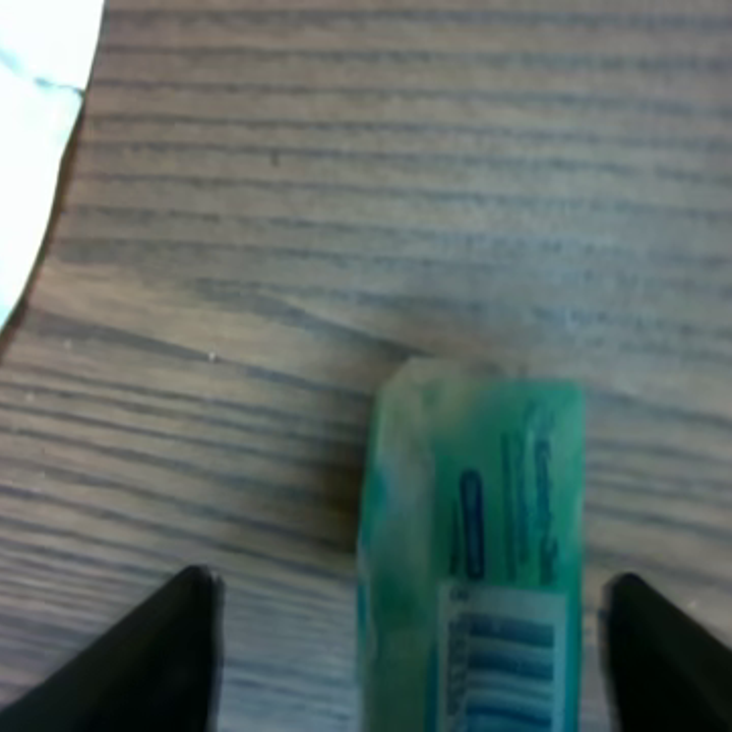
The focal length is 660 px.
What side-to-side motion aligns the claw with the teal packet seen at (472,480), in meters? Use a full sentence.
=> Measured sideways from the fingers, the position of the teal packet seen at (472,480) is 0.006 m to the right.
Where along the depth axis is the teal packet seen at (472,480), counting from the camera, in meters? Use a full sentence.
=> Seen from the camera, the teal packet seen at (472,480) lies at a depth of 0.082 m.
